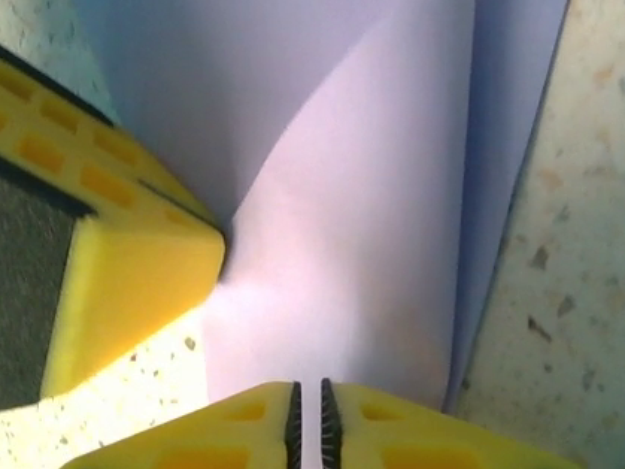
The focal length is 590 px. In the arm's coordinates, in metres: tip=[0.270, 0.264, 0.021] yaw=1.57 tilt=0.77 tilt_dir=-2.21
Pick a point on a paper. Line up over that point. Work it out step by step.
Paper: pixel (299, 0)
Where the gripper would land: (353, 389)
Offset right in the image ≈ -0.011 m
Offset up in the image ≈ 0.069 m
Image right, in the arm's axes = (cos(yaw), sin(yaw)) = (cos(1.57), sin(1.57)) = (0.001, 1.000)
Image up, in the arm's axes = (-sin(yaw), cos(yaw)) = (-1.000, 0.001)
Move = offset right × image right + offset up × image up = -0.011 × (0.001, 1.000) + 0.069 × (-1.000, 0.001) = (-0.069, -0.011) m
New position = tip + move = (0.270, 0.264) + (-0.069, -0.011) = (0.201, 0.253) m
Length of the move = √((-0.069)² + (-0.011)²) = 0.070 m
Lined up before the move (within 0.02 m)? 0.070 ≥ 0.02, so no
